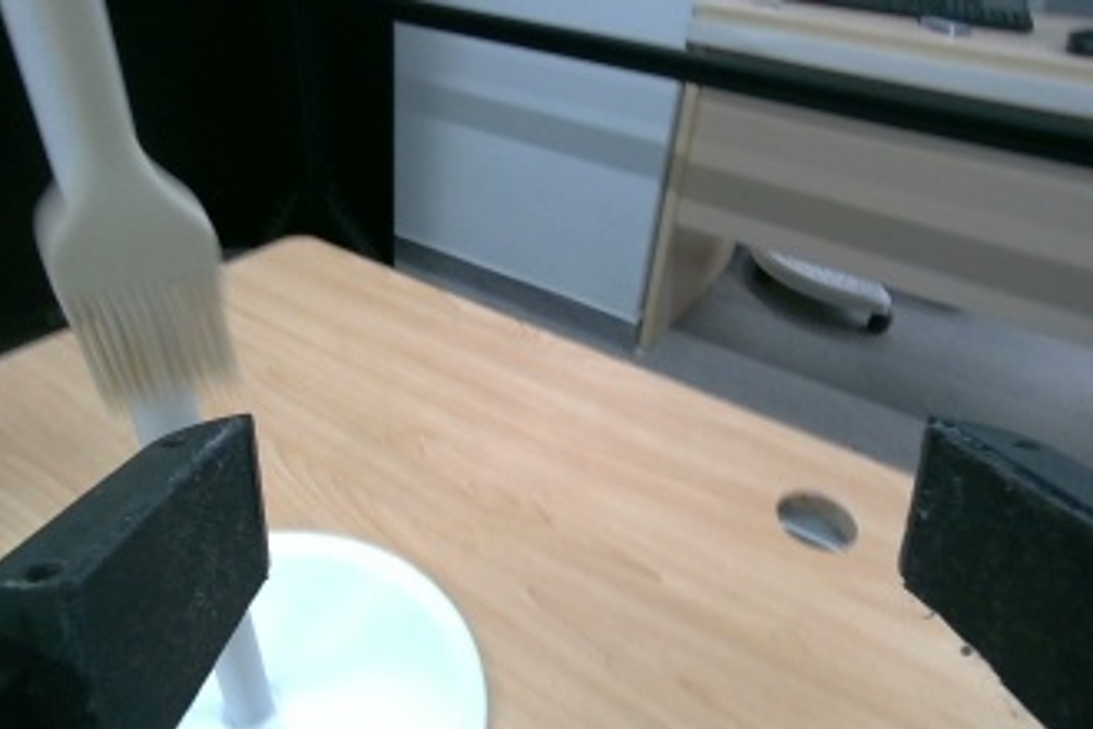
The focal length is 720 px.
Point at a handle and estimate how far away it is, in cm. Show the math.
Location: (77, 64)
Opposite edges: (30, 98), (119, 73)
Size in pixels = √((119 − 30)² + (98 − 73)²) = 92 px
Real size ≈ 1.9 cm
Distance from the camera = focal length × real size ÷ size in pixels = 720 × 1.9 ÷ 92 = 14.9 cm
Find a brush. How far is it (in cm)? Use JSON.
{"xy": [127, 236], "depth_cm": 17.3}
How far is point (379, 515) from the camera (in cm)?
43.2
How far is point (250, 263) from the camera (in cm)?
67.8
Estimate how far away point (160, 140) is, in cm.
162.6
